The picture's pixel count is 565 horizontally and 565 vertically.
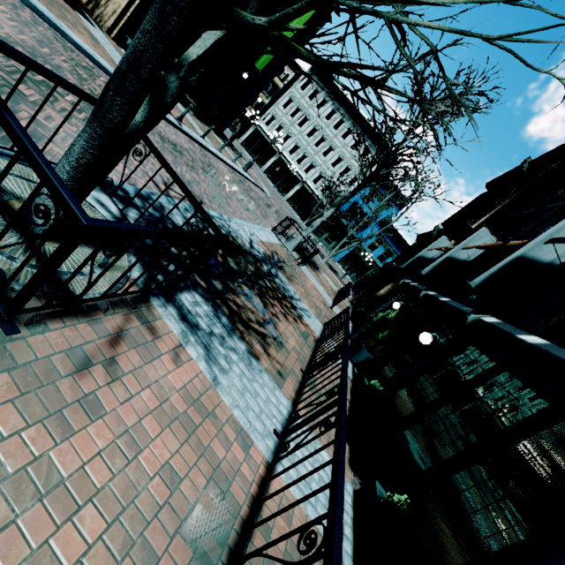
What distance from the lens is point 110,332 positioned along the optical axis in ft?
8.70

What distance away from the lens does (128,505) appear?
1.90m

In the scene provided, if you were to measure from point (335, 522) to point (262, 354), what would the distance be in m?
3.08

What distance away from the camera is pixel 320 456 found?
161 inches

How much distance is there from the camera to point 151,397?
2.54 meters

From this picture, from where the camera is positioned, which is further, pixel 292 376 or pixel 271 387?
pixel 292 376

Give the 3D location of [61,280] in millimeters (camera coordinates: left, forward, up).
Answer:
(1995, 2549, 20)

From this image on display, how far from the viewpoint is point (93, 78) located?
7.42 metres

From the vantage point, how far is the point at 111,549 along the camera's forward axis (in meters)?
1.69

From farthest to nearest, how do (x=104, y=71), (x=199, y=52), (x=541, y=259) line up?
(x=104, y=71) → (x=541, y=259) → (x=199, y=52)

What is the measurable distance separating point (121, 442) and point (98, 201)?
10.2ft

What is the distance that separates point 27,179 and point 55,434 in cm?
271

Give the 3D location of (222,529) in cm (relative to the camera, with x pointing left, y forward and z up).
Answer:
(48, 230, -201)

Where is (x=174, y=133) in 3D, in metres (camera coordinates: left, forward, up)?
(4.14, 10.82, 5.70)

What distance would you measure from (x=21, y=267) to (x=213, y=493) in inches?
90.2

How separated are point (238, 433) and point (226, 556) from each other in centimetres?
105

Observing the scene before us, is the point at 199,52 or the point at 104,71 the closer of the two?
the point at 199,52

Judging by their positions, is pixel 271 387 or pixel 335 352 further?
pixel 335 352

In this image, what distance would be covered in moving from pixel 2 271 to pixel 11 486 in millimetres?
1325

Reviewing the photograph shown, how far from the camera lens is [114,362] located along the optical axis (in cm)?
249

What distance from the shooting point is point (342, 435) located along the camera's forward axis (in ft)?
8.48

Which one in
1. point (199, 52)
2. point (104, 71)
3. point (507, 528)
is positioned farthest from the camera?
point (104, 71)

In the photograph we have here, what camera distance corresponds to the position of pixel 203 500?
2.31 m
